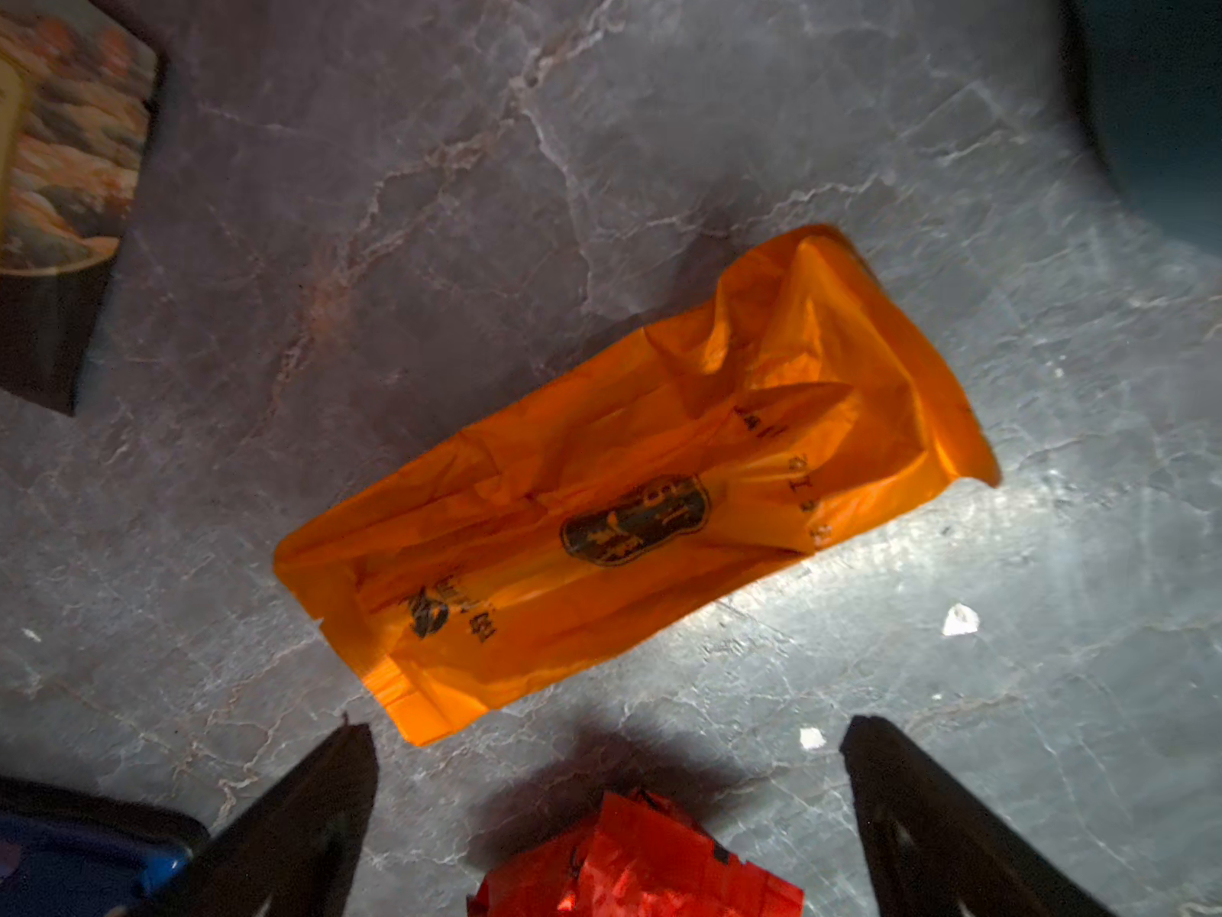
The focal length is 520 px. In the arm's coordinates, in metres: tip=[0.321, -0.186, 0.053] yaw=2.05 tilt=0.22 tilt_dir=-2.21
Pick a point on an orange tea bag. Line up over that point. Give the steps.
Orange tea bag: pixel (638, 491)
Spot straight below the gripper: (627, 613)
Error right in the image ≈ 0.003 m
Error up in the image ≈ 0.041 m
Image right, in the arm's axes = (cos(yaw), sin(yaw)) = (cos(2.05), sin(2.05)) = (-0.461, 0.887)
Image up, in the arm's axes = (-sin(yaw), cos(yaw)) = (-0.887, -0.461)
Move = error right × image right + error up × image up = 0.003 × (-0.461, 0.887) + 0.041 × (-0.887, -0.461) = (-0.038, -0.016) m
New position = tip + move = (0.321, -0.186) + (-0.038, -0.016) = (0.283, -0.202) m
Length of the move = √((-0.038)² + (-0.016)²) = 0.041 m
Lined up before moving (within 0.02 m)? 0.041 ≥ 0.02, so no
